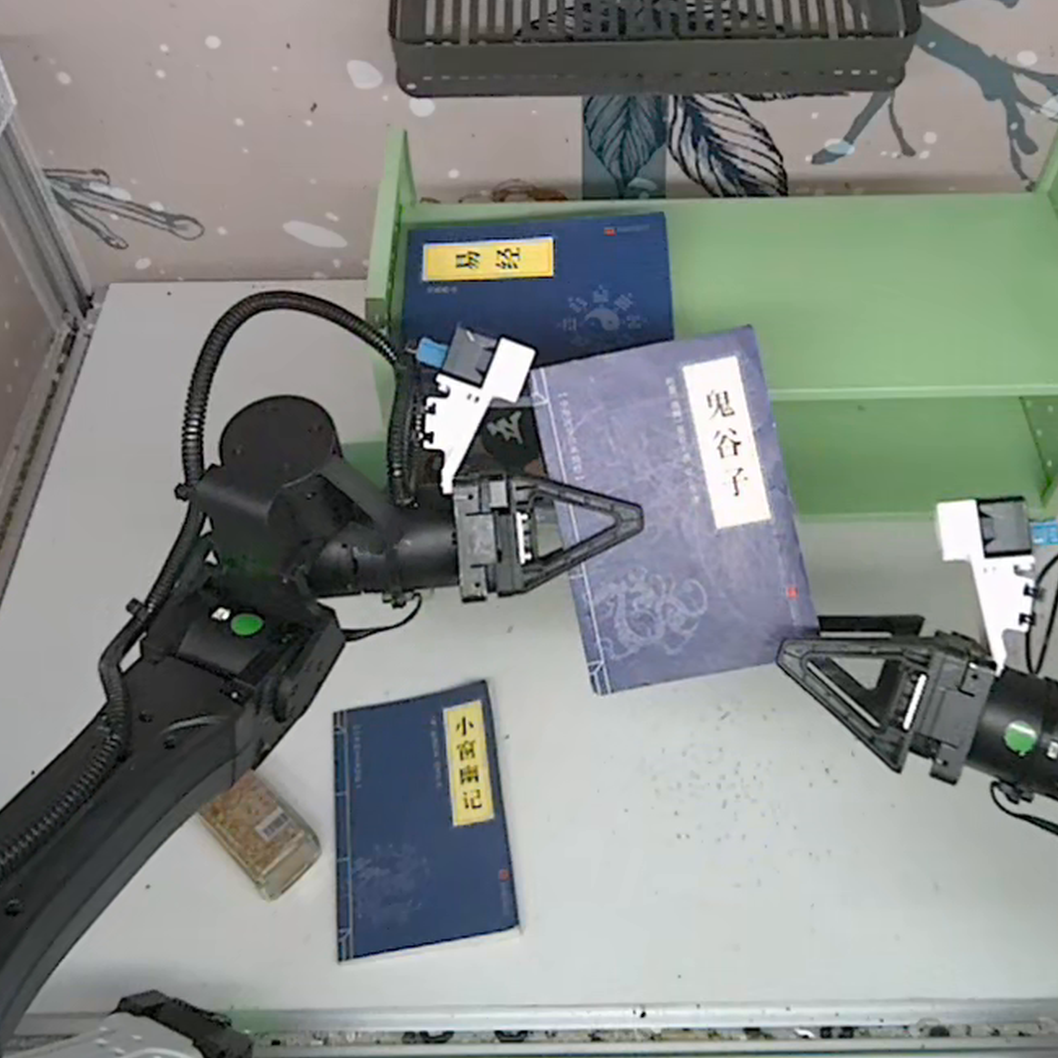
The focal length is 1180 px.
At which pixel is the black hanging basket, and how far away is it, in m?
(822, 2), 0.949 m
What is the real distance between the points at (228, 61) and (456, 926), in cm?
75.3
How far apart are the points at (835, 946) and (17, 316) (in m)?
0.95
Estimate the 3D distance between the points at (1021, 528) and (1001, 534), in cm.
1.1
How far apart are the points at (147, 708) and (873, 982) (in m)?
0.55
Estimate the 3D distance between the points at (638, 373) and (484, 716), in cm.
37.7
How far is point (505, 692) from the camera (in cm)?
93.2
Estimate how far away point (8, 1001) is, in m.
0.44
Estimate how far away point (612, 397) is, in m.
0.65
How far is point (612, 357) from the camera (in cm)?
65.4
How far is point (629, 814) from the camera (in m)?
0.88
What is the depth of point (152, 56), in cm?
106.4
